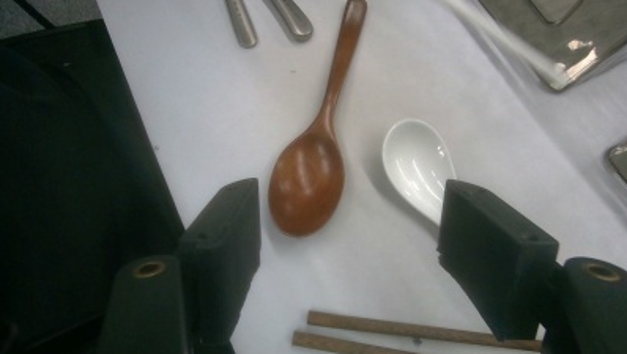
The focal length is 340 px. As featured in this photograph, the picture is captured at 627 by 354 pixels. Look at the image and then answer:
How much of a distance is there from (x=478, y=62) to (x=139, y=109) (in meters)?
0.235

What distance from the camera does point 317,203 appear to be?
0.185 meters

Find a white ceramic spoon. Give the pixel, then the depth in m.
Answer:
[418, 169], 0.201 m

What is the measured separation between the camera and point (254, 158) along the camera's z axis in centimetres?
21.1

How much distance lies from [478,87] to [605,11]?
7.5 centimetres

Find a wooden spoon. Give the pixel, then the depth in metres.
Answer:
(309, 175), 0.190 metres

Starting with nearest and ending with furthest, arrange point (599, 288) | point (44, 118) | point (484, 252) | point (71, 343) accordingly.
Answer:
point (599, 288) < point (484, 252) < point (71, 343) < point (44, 118)

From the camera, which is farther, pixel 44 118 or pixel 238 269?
pixel 44 118

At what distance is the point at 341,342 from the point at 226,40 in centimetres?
20.5

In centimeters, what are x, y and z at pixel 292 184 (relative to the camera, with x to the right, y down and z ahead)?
(-1.1, 0.4, 18.7)

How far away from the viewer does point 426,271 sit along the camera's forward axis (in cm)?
19.5

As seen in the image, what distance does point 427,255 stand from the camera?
0.649ft

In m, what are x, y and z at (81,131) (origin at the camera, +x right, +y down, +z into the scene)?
(-0.157, -0.031, 0.233)

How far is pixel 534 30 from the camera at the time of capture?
0.754 ft

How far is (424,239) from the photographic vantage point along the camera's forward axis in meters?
0.201

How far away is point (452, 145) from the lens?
223 millimetres

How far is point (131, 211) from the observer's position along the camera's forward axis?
22.8cm

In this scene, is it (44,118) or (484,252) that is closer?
(484,252)

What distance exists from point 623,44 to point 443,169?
0.406 ft
